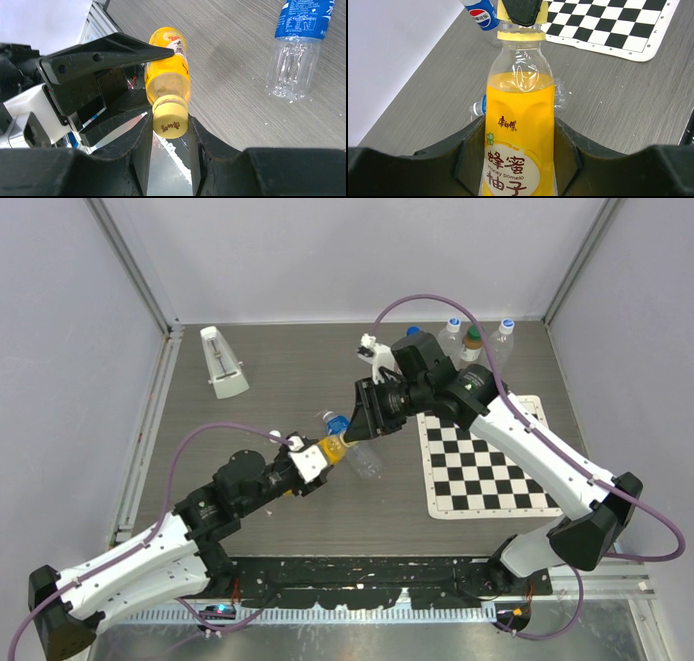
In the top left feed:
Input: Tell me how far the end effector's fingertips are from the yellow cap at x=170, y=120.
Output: Around 1.4 centimetres to the yellow cap at x=170, y=120.
